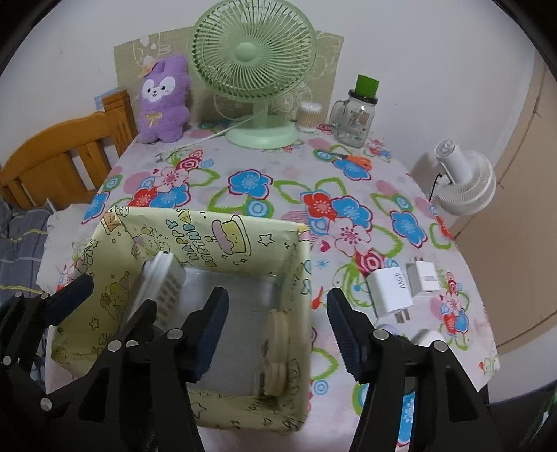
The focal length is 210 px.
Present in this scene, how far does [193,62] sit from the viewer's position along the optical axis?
261 mm

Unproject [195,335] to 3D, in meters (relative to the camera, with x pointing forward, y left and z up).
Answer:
(0.075, 0.032, -0.039)

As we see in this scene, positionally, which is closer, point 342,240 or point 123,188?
point 342,240

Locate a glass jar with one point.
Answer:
(353,118)

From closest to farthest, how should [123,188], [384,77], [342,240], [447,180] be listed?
[342,240], [123,188], [384,77], [447,180]

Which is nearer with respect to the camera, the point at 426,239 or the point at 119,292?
the point at 119,292

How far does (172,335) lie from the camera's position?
0.07 m

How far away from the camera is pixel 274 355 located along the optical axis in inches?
4.92

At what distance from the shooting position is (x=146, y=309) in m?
0.11

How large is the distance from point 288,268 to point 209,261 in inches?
3.23

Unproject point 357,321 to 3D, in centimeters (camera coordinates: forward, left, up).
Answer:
(8.5, -3.6, -3.7)

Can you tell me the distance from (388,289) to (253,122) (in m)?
0.43

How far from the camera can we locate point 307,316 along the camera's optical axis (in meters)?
0.13

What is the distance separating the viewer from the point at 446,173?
55.6cm

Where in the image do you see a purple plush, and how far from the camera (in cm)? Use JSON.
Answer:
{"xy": [162, 97], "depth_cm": 35.0}

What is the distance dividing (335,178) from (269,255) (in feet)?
0.84

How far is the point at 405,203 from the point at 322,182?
0.17m

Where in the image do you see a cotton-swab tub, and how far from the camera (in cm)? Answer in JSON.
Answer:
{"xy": [308, 116], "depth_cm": 46.6}

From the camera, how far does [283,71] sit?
26.9 cm

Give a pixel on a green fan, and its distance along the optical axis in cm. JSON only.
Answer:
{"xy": [254, 66], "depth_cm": 25.5}

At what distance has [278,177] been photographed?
366 mm

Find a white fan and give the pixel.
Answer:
(463, 180)
